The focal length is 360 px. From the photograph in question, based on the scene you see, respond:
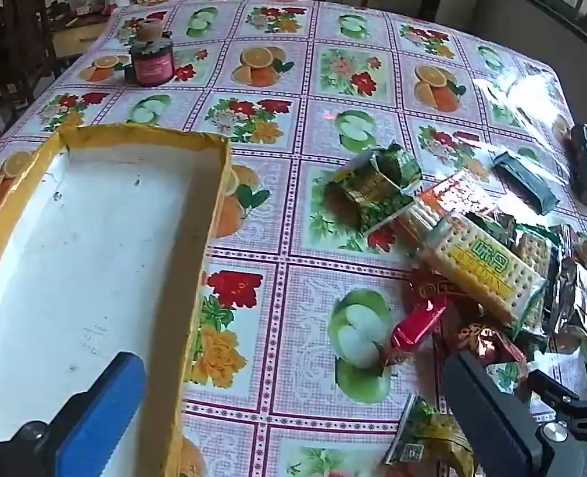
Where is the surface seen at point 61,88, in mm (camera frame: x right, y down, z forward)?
(-331, -221, 402)

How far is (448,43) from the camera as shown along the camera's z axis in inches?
19.19

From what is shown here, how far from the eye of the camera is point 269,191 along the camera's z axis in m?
0.315

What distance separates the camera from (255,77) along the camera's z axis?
17.08 inches

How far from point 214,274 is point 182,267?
0.025 metres

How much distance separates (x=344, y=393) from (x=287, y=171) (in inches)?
8.04

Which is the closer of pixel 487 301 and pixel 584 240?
pixel 487 301

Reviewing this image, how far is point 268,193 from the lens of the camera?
31.3 centimetres

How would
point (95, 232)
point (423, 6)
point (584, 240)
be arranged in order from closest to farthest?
1. point (95, 232)
2. point (584, 240)
3. point (423, 6)

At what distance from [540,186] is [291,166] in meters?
0.302

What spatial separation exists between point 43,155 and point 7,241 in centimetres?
8.8

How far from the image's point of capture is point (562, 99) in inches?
18.90

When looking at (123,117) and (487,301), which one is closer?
(487,301)

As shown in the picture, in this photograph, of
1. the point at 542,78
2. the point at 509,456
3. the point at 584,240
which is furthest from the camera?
the point at 542,78

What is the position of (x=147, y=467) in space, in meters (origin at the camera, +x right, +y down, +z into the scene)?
(-0.088, 0.136, 0.169)

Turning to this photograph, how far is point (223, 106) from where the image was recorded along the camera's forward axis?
392 millimetres

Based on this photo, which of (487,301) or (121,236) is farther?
(121,236)

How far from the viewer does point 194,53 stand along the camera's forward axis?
1.502 feet

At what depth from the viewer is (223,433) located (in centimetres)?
19.2

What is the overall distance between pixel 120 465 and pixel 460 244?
28.0cm

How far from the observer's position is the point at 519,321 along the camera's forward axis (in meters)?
0.216

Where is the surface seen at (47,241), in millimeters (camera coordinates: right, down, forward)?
(-213, 0, 258)
